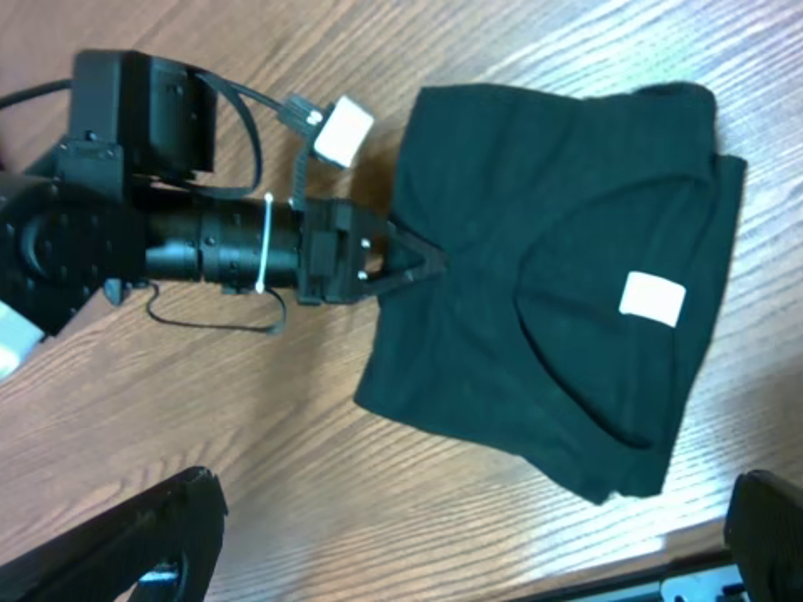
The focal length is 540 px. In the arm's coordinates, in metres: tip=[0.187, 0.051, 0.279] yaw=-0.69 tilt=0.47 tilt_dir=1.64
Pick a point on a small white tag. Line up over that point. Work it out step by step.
Small white tag: at (653, 298)
Spot straight below the gripper: (618, 315)
Gap right in the image ≈ 0.022 m
Gap up in the image ≈ 0.013 m
Image right, in the arm's axes = (cos(yaw), sin(yaw)) = (cos(-0.69), sin(-0.69)) = (0.771, -0.637)
Image up, in the arm's axes = (-sin(yaw), cos(yaw)) = (0.637, 0.771)
Move = gap right · image right + gap up · image up = 0.022 · (0.771, -0.637) + 0.013 · (0.637, 0.771) = (0.025, -0.004) m
Goal = tip + move = (0.187, 0.051) + (0.025, -0.004) = (0.212, 0.047) m
Distance to move = √(0.025² + (-0.004)²) = 0.025 m
Already lined up (within 0.02 m)? 0.025 ≥ 0.02, so no
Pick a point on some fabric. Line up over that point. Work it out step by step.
Fabric: at (567, 193)
Spot straight below the gripper: (618, 315)
Gap right in the image ≈ -0.033 m
Gap up in the image ≈ 0.081 m
Image right, in the arm's axes = (cos(yaw), sin(yaw)) = (cos(-0.69), sin(-0.69)) = (0.771, -0.637)
Image up, in the arm's axes = (-sin(yaw), cos(yaw)) = (0.637, 0.771)
Move = gap right · image right + gap up · image up = -0.033 · (0.771, -0.637) + 0.081 · (0.637, 0.771) = (0.026, 0.083) m
Goal = tip + move = (0.187, 0.051) + (0.026, 0.083) = (0.213, 0.134) m
Distance to move = √(0.026² + 0.083²) = 0.087 m
Already lined up (within 0.02 m)? 0.087 ≥ 0.02, so no
